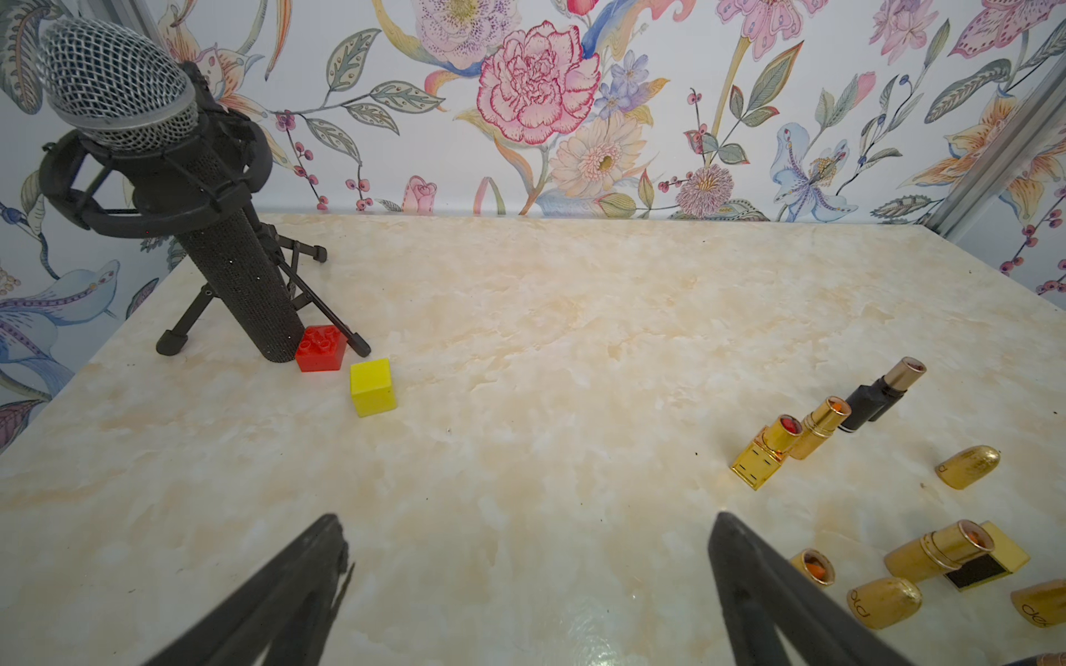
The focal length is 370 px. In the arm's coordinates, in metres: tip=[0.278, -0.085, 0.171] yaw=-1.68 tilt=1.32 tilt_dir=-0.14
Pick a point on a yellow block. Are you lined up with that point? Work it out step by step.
Yellow block: pixel (372, 376)
Where the gripper would land if it went straight down: (501, 664)
Offset right in the image ≈ -0.111 m
Offset up in the image ≈ 0.159 m
Image right, in the arm's axes = (cos(yaw), sin(yaw)) = (cos(-1.68), sin(-1.68)) = (-0.109, -0.994)
Image up, in the arm's axes = (-sin(yaw), cos(yaw)) = (0.994, -0.109)
Move = offset right * image right + offset up * image up = -0.111 * (-0.109, -0.994) + 0.159 * (0.994, -0.109) = (0.170, 0.093) m
Goal = tip + move = (0.278, -0.085) + (0.170, 0.093) = (0.448, 0.008) m
Distance to move = sqrt(0.170^2 + 0.093^2) = 0.194 m
Lined up (within 0.02 m)? 0.194 >= 0.02, so no
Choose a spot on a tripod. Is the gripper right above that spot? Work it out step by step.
Tripod: pixel (175, 336)
Where the gripper would land if it went straight down: (501, 664)
Offset right in the image ≈ -0.291 m
Offset up in the image ≈ 0.198 m
Image right, in the arm's axes = (cos(yaw), sin(yaw)) = (cos(-1.68), sin(-1.68)) = (-0.109, -0.994)
Image up, in the arm's axes = (-sin(yaw), cos(yaw)) = (0.994, -0.109)
Move = offset right * image right + offset up * image up = -0.291 * (-0.109, -0.994) + 0.198 * (0.994, -0.109) = (0.229, 0.268) m
Goal = tip + move = (0.278, -0.085) + (0.229, 0.268) = (0.507, 0.183) m
Distance to move = sqrt(0.229^2 + 0.268^2) = 0.353 m
Lined up (within 0.02 m)? 0.353 >= 0.02, so no
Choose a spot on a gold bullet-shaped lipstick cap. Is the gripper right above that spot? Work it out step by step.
Gold bullet-shaped lipstick cap: pixel (883, 602)
Where the gripper would land if it went straight down: (501, 664)
Offset right in the image ≈ 0.212 m
Offset up in the image ≈ 0.021 m
Image right, in the arm's axes = (cos(yaw), sin(yaw)) = (cos(-1.68), sin(-1.68)) = (-0.109, -0.994)
Image up, in the arm's axes = (-sin(yaw), cos(yaw)) = (0.994, -0.109)
Move = offset right * image right + offset up * image up = 0.212 * (-0.109, -0.994) + 0.021 * (0.994, -0.109) = (-0.002, -0.213) m
Goal = tip + move = (0.278, -0.085) + (-0.002, -0.213) = (0.276, -0.298) m
Distance to move = sqrt((-0.002)^2 + (-0.213)^2) = 0.213 m
Lined up (within 0.02 m)? 0.213 >= 0.02, so no
